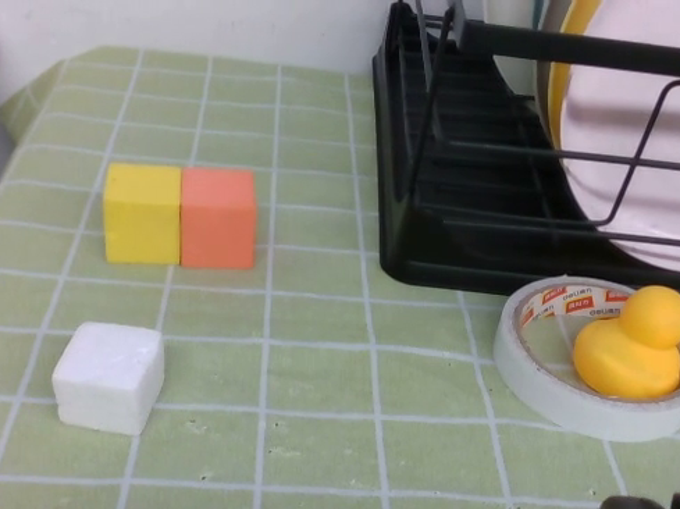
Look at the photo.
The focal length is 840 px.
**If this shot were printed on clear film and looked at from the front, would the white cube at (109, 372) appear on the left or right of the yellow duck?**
left

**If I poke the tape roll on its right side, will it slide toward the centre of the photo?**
yes

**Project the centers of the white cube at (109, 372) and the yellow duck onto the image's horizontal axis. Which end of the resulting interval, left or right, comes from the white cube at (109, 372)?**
left

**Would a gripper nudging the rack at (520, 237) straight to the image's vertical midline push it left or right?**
left

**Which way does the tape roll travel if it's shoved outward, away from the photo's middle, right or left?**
right

